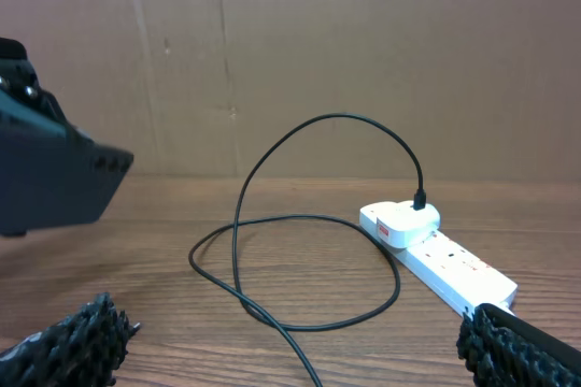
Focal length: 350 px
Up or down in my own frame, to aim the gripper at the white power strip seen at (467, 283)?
Go down.
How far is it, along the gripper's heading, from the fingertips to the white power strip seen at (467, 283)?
19.6 centimetres forward.
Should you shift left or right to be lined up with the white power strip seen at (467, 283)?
Right, judging by the image.
